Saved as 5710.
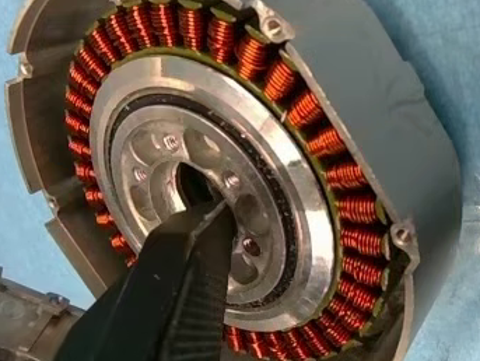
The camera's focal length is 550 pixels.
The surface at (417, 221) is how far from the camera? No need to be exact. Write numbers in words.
Eighty-six millimetres.

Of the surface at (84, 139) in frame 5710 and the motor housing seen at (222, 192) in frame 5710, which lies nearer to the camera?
The motor housing seen at (222, 192) in frame 5710.

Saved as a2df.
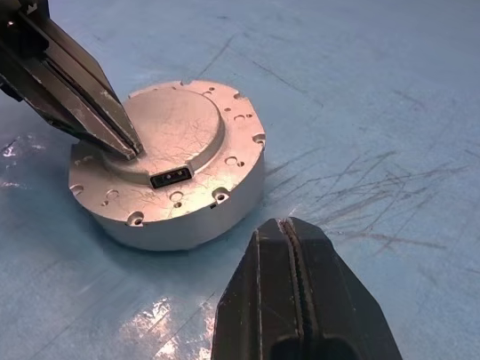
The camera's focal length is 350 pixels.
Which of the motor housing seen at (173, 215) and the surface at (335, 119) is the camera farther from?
The surface at (335, 119).

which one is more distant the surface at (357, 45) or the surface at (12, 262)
The surface at (357, 45).

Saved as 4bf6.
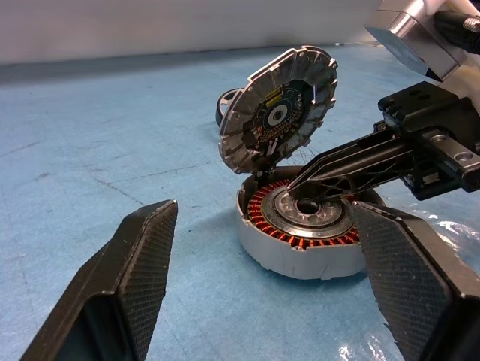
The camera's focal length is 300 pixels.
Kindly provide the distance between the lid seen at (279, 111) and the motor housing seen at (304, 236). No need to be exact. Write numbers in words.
Seventy-six millimetres.

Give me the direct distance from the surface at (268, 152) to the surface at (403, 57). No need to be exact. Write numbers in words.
Ninety-four millimetres.

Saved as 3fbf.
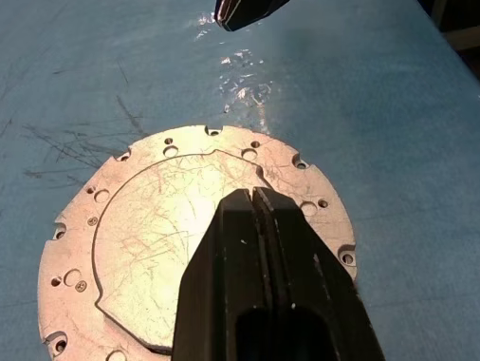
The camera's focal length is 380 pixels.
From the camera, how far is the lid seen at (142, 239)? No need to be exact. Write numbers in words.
One hundred thirteen millimetres.

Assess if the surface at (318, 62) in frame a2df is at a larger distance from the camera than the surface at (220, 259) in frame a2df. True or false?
True.

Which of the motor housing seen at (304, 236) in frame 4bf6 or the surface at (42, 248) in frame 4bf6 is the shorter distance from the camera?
The motor housing seen at (304, 236) in frame 4bf6.

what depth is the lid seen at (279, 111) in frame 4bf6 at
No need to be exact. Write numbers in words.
One hundred seventy-nine millimetres.

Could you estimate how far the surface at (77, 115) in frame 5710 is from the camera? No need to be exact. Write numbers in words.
One hundred thirty millimetres.

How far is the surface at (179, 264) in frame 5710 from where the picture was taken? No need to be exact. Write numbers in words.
Seventy-nine millimetres.

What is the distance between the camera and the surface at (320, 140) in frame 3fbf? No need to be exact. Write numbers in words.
One hundred eighty-three millimetres.

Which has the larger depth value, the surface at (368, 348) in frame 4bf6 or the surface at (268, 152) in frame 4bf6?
The surface at (268, 152) in frame 4bf6.

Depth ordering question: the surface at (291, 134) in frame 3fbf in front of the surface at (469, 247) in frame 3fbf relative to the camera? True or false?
False.

